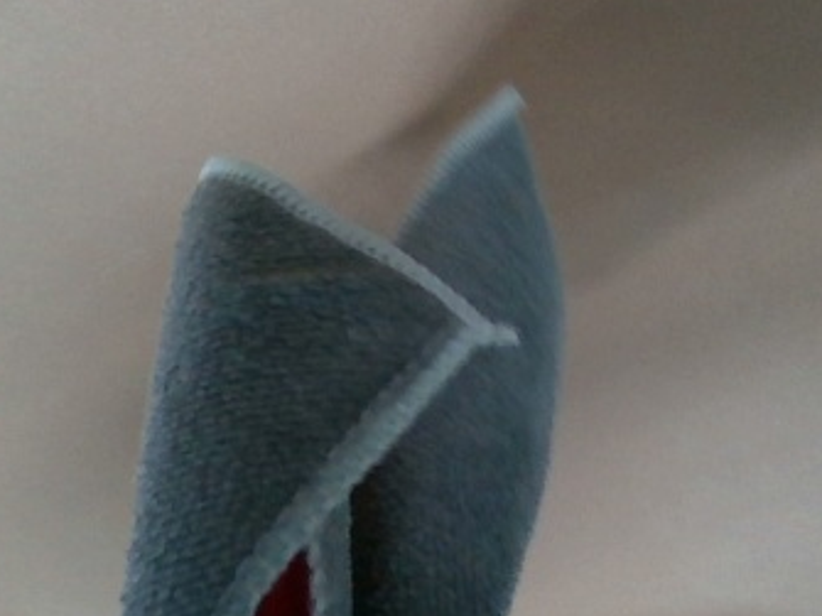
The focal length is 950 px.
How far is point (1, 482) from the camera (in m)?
0.59
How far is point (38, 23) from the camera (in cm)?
37.9
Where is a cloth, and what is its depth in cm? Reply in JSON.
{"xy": [344, 457], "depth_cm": 16.4}
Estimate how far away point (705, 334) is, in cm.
42.7
